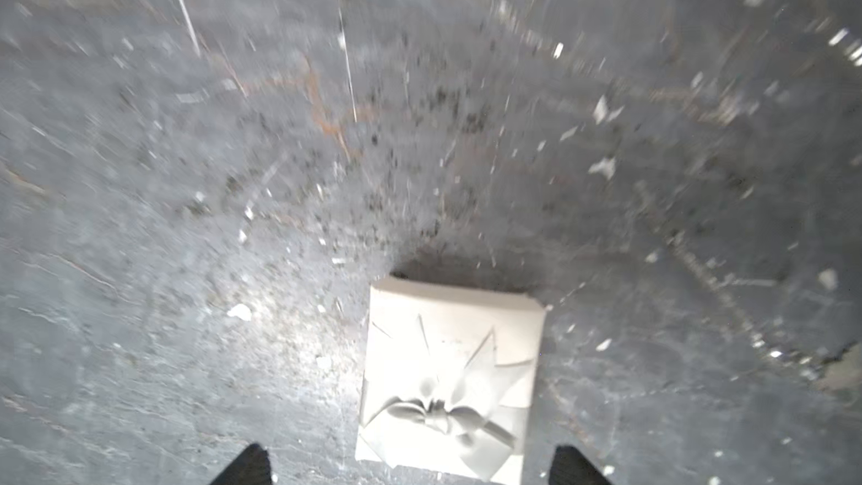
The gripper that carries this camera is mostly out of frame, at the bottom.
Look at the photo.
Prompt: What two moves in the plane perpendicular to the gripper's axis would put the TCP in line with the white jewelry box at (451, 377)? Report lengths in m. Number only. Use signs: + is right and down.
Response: [0.008, 0.021]

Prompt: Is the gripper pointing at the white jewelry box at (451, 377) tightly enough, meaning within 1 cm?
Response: no

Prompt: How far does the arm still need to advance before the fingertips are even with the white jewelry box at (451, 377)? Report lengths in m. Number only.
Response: 0.050

